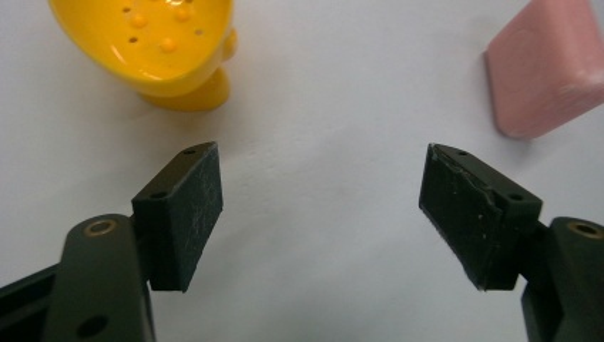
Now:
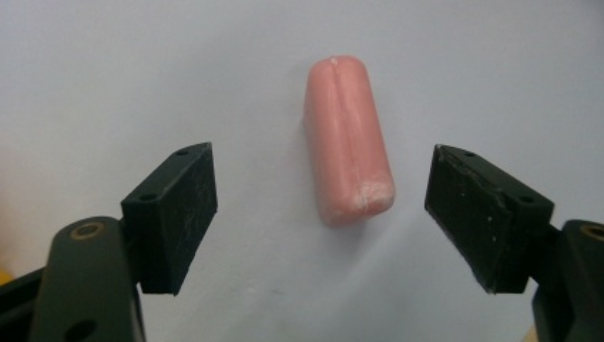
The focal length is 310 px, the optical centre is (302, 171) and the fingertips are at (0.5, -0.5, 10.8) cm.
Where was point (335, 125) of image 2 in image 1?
[568, 24]
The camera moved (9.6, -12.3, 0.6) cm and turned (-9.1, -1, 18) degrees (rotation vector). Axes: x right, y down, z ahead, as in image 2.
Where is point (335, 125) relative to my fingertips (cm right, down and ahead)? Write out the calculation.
Match in image 1: (568, 24)
Lens distortion: small
With the camera's turn undone = (568, 24) rotated by (9.1, 1, -18) degrees = (535, -134)
Parallax in y = -134 − 125 = -259 px
Pixels from centre = -134 − 171 = -305 px
Depth = (focal length × move down − pixels from centre × move ahead) / parallax = (310 × (-12.3) − (-305) × 0.6) / (-259) = (-3813 − (-183)) / (-259) = -3630 / (-259) = 14.0 cm
Right of the camera = (x − centre x) × depth / focal length = (335 − 302) × 14.0 / 310 = 1.5 cm
Down from the camera = (y − centre y) × depth / focal length = (125 − 171) × 14.0 / 310 = -2.1 cm
From the fingertips = (right, down, depth) − fingertips = (1.5, -2.1, 14.0) − (0.5, -0.5, 10.8) = (1.0, -1.6, 3.2) cm
Would closing now pinch that exact spot? no
